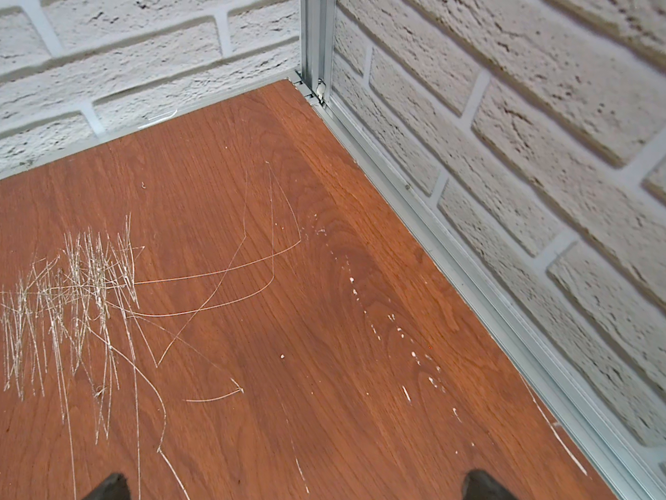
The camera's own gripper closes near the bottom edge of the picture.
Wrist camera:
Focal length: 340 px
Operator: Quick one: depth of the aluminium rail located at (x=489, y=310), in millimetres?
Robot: 297
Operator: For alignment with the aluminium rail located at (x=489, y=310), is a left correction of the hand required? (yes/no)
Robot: no
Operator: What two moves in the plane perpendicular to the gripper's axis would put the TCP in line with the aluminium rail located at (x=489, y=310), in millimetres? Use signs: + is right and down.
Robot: 160, 53
